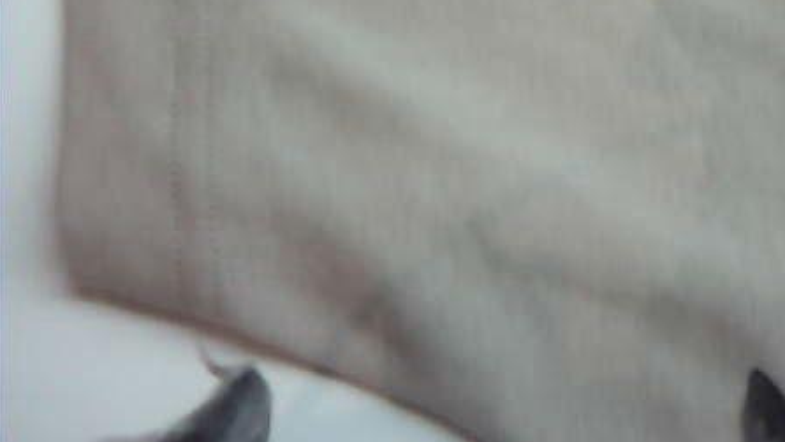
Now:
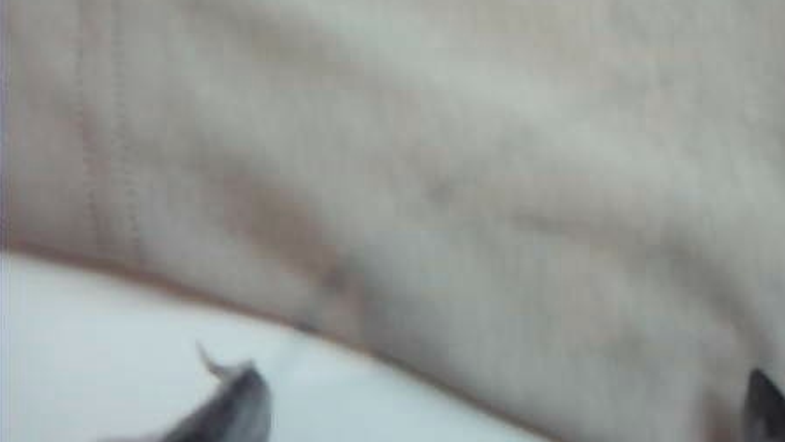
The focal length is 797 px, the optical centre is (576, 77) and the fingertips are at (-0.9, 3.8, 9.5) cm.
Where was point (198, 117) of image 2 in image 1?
[281, 180]
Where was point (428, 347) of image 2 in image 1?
[443, 389]
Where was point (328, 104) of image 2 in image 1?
[398, 171]
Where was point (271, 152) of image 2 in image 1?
[345, 215]
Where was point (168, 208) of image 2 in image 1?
[248, 266]
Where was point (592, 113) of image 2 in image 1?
[636, 182]
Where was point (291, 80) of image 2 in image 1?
[365, 147]
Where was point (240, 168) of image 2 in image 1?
[316, 230]
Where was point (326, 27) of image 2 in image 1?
[398, 96]
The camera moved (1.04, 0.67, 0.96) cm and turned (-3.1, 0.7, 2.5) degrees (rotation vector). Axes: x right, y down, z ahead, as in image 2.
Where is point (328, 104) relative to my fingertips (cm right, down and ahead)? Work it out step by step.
In image 1: (398, 171)
Lens distortion: small
With the camera's turn undone = (398, 171) rotated by (3.1, -0.7, -2.5) degrees = (392, 136)
Shift in x = 392 - 328 = 64 px
Pixels from centre = 392 - 576 = -184 px
Depth = (focal length * move right - pixels from centre * move ahead) / shift = (797 * 1.04 - (-184) * 0.96) / 64 = (828.88 - (-176.64)) / 64 = 1005.52 / 64 = 15.7 cm
Right of the camera = (x - centre x) * depth / focal length = (328 - 576) * 15.7 / 797 = -4.9 cm
Down from the camera = (y - centre y) * depth / focal length = (104 - 77) * 15.7 / 797 = 0.5 cm
Offset = (right, down, depth) - fingertips = (-4.9, 0.5, 15.7) - (-0.9, 3.8, 9.5) = (-4.0, -3.3, 6.2) cm
Between the fingers? no
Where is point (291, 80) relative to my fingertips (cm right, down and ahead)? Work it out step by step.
In image 1: (365, 147)
Lens distortion: small
With the camera's turn undone = (365, 147) rotated by (3.1, -0.7, -2.5) degrees = (358, 113)
Shift in x = 358 - 291 = 67 px
Pixels from centre = 358 - 576 = -218 px
Depth = (focal length * move right - pixels from centre * move ahead) / shift = (797 * 1.04 - (-218) * 0.96) / 67 = (828.88 - (-209.28)) / 67 = 1038.16 / 67 = 15.5 cm
Right of the camera = (x - centre x) * depth / focal length = (291 - 576) * 15.5 / 797 = -5.5 cm
Down from the camera = (y - centre y) * depth / focal length = (80 - 77) * 15.5 / 797 = 0.1 cm
Offset = (right, down, depth) - fingertips = (-5.5, 0.1, 15.5) - (-0.9, 3.8, 9.5) = (-4.6, -3.7, 6.0) cm
Between the fingers? no
